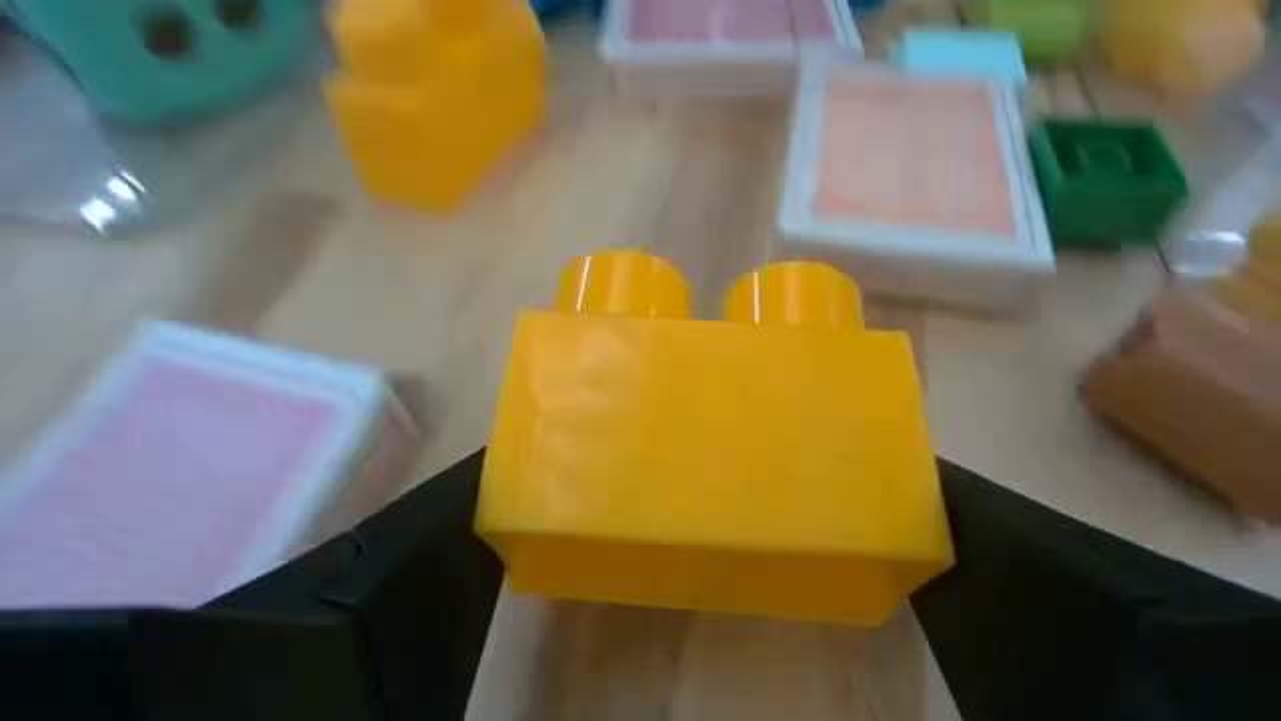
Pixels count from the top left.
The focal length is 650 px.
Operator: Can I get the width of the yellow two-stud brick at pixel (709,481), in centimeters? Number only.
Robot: 6.0
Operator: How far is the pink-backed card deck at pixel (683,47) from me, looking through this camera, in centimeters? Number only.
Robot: 22.7
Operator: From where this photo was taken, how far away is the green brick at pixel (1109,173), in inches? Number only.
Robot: 6.7
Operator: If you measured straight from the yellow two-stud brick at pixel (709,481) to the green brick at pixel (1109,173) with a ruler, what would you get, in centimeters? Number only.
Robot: 15.9
